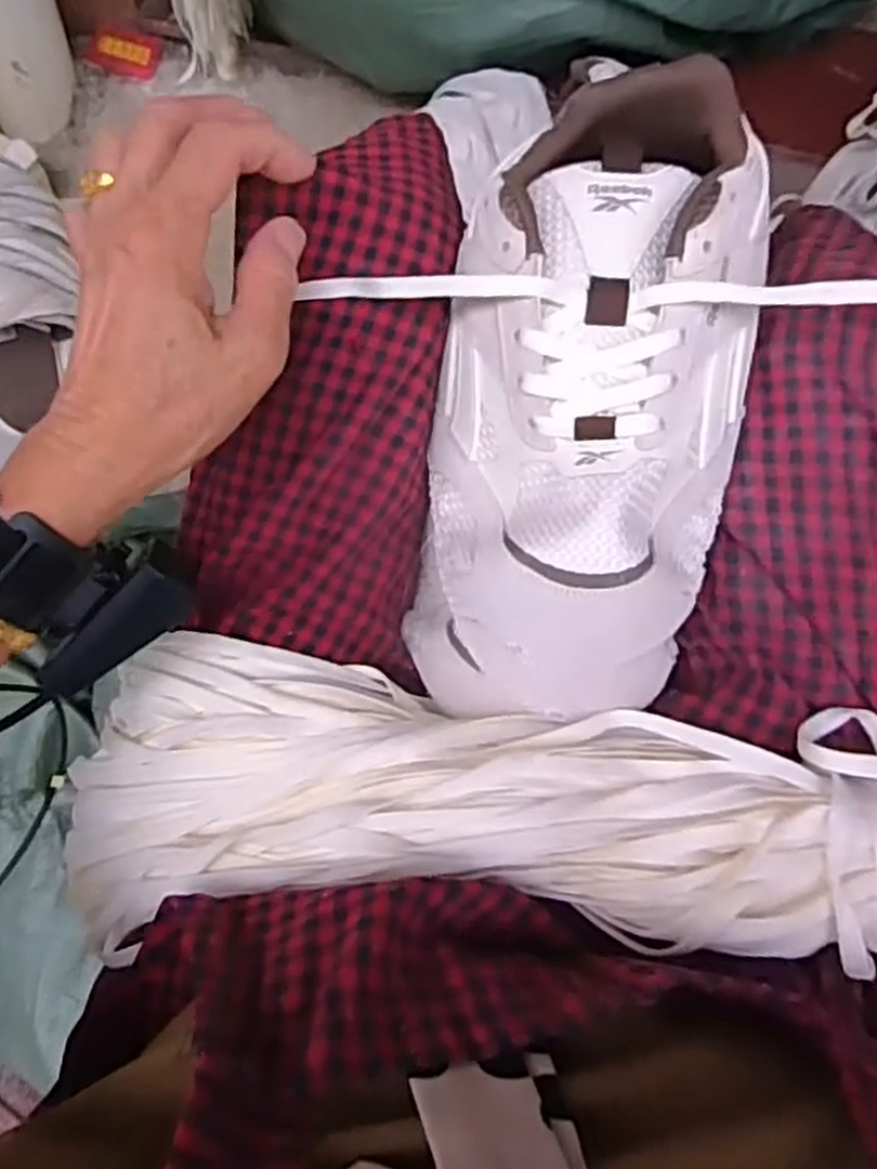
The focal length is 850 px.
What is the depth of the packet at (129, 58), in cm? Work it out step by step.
Edge pixels: (88, 45), (160, 61)
True size ≈ 9.0 cm
Size in the image = √((160 − 88)² + (61 − 45)²) = 74 px
Depth = focal length × true size ÷ size in the image = 850 × 9.0 ÷ 74 = 103.4 cm
